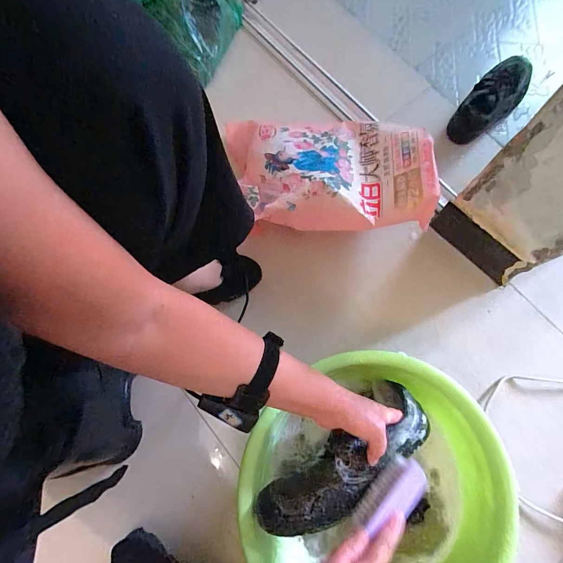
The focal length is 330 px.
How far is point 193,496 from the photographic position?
22.20 inches

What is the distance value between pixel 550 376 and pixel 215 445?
2.004 feet

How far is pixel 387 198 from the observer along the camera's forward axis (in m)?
0.539

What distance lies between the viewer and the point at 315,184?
531 millimetres

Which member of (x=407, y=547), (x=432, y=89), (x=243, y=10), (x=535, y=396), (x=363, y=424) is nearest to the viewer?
(x=363, y=424)

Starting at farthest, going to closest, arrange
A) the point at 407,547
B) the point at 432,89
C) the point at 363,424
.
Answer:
the point at 432,89, the point at 407,547, the point at 363,424

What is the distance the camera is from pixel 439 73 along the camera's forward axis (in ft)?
2.405

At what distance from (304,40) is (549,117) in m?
0.929

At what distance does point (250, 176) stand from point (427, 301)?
430 millimetres

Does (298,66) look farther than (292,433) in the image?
Yes

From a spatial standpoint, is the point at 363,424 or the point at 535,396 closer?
the point at 363,424

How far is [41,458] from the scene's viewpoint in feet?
1.020

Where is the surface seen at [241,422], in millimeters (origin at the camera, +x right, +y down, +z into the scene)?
(-44, 160, 376)

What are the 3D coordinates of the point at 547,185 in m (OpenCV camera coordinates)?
(0.350, -0.127, 0.404)

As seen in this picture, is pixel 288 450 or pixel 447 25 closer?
pixel 288 450

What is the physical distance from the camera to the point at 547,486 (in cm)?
51.3

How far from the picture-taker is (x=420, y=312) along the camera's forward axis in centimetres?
64.7

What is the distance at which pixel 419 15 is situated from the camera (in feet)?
2.570

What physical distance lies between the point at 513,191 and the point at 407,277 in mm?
242

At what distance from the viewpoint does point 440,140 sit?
69.3 cm

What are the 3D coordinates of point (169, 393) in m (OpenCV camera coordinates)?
(-0.194, 0.197, 0.592)

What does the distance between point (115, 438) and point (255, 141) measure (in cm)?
58.1

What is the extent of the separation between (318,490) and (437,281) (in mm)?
438
